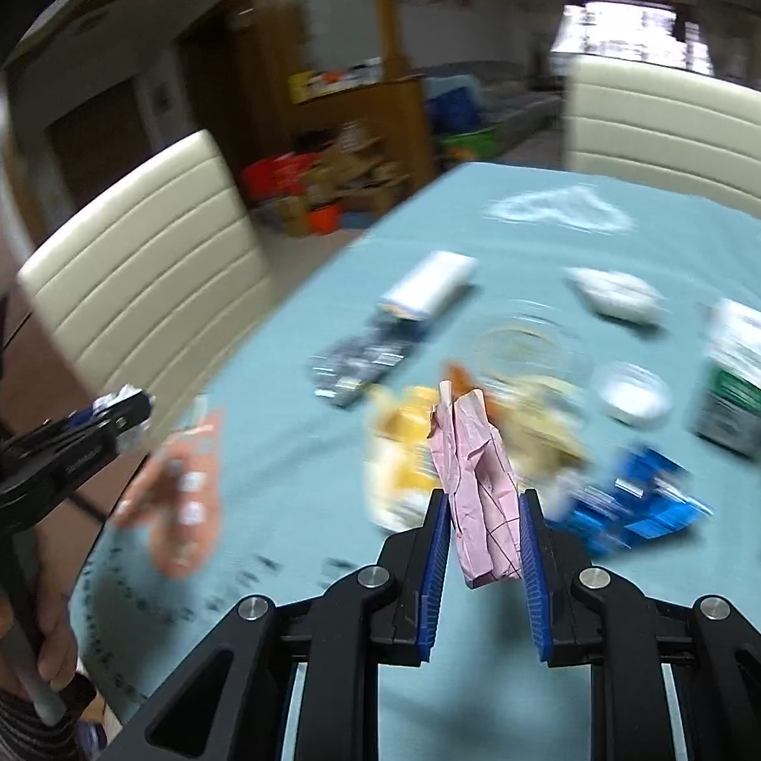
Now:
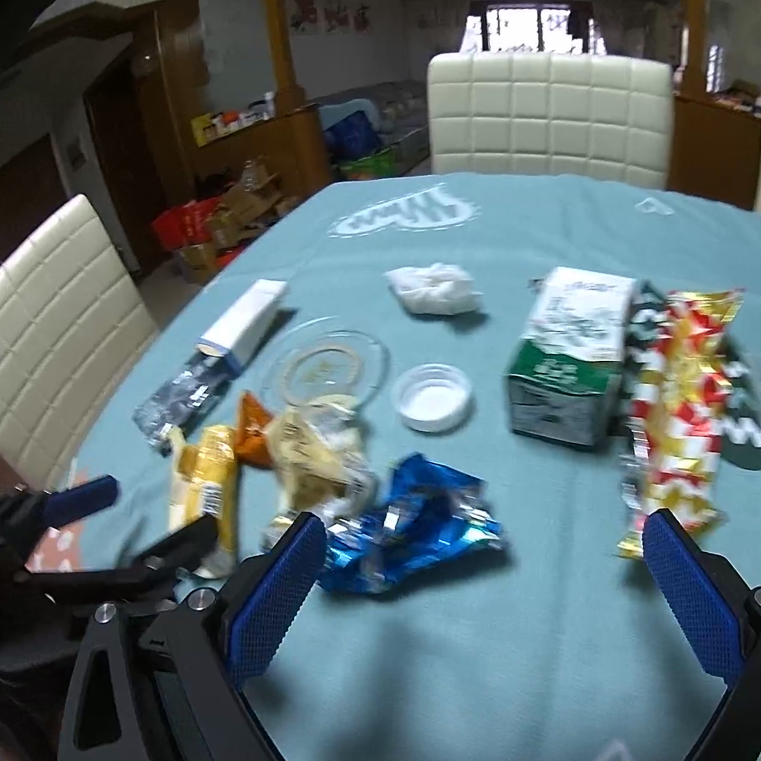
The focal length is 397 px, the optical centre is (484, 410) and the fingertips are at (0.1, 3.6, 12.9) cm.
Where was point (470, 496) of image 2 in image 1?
[678, 483]
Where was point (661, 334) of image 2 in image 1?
out of view
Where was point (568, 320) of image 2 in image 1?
[739, 349]
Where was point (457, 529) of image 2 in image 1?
[676, 509]
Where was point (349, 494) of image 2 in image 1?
[581, 468]
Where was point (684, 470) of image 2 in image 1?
out of view
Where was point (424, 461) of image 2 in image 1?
[652, 450]
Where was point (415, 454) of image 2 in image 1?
[640, 442]
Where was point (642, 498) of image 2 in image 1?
out of view
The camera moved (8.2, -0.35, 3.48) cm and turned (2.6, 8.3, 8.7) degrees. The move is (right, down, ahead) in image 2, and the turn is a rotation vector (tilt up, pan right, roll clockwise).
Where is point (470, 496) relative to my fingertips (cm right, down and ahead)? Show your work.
Same point in image 1: (678, 483)
Lens distortion: too large to triangulate
Estimated depth: about 16.1 cm
Right of the camera = (x - centre x) * depth / focal length = (470 - 484) * 16.1 / 397 = -0.6 cm
Down from the camera = (y - centre y) * depth / focal length = (496 - 410) * 16.1 / 397 = 3.5 cm
Offset = (right, down, depth) - fingertips = (-0.6, 3.5, 16.1) - (0.1, 3.6, 12.9) = (-0.7, -0.1, 3.2) cm
Would closing now pinch that exact spot? no
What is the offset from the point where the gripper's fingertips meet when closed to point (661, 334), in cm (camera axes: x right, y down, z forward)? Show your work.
Same point in image 1: out of view, so can't triangulate
Estimated depth: about 21.3 cm
Right of the camera: about 10.4 cm
Down from the camera: about -4.4 cm
Offset = (right, down, depth) - fingertips = (10.4, -4.4, 21.3) - (0.1, 3.6, 12.9) = (10.3, -8.0, 8.4) cm
Would closing now pinch that exact spot? no
